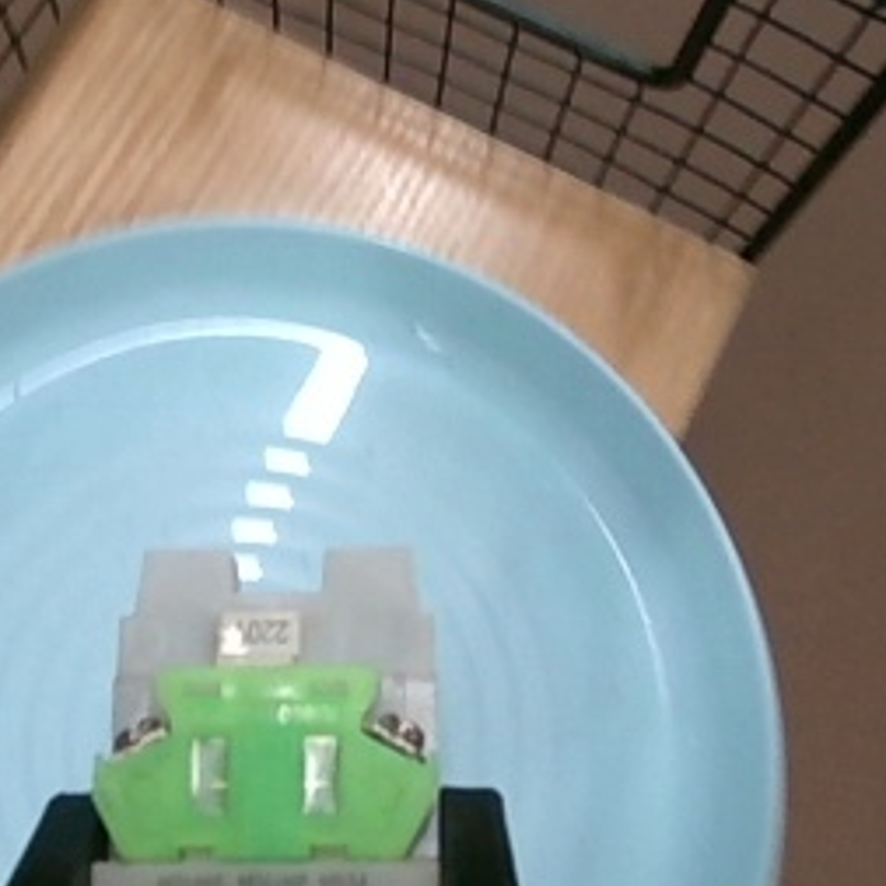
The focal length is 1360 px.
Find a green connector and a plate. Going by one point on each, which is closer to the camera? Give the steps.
Green connector: at (260, 761), depth ≈ 14.4 cm
Plate: at (267, 390), depth ≈ 25.9 cm
Comparison: 14.4 < 25.9
Closer: green connector
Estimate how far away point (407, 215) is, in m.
0.276
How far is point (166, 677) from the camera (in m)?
0.148
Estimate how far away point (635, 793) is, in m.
0.243
